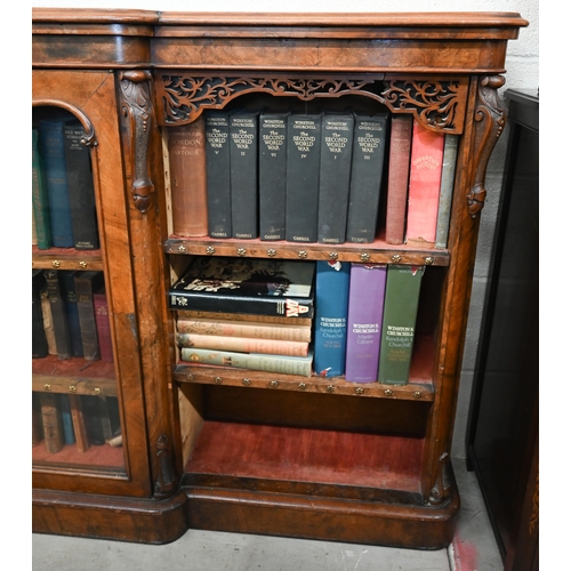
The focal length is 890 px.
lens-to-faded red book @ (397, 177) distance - 5.0 ft
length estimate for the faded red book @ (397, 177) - 0.7 ft
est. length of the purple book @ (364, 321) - 0.7 ft
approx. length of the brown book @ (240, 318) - 0.8 ft
